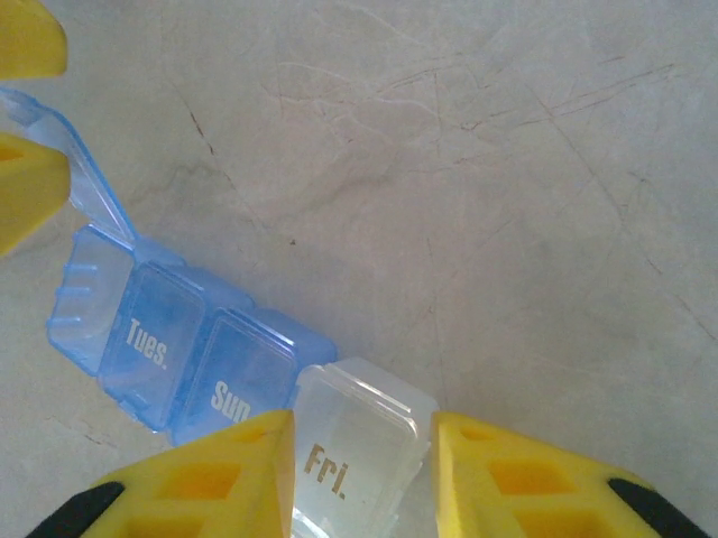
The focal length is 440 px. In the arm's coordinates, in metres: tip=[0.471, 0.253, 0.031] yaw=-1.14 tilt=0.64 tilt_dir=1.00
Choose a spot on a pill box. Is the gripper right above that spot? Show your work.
Pill box: at (362, 419)
Going straight down, the gripper lands at: (360, 436)
Gap right in the image ~ 0.001 m
Gap up in the image ~ 0.005 m
Image right, in the arm's axes = (cos(yaw), sin(yaw)) = (cos(-1.14), sin(-1.14)) = (0.418, -0.909)
Image up, in the arm's axes = (-sin(yaw), cos(yaw)) = (0.909, 0.418)
Move = gap right * image right + gap up * image up = 0.001 * (0.418, -0.909) + 0.005 * (0.909, 0.418) = (0.005, 0.001) m
Target = tip + move = (0.471, 0.253) + (0.005, 0.001) = (0.476, 0.254) m
Distance to move = sqrt(0.005**2 + 0.001**2) = 0.005 m
Lined up (within 0.02 m)? 0.005 < 0.02, so yes
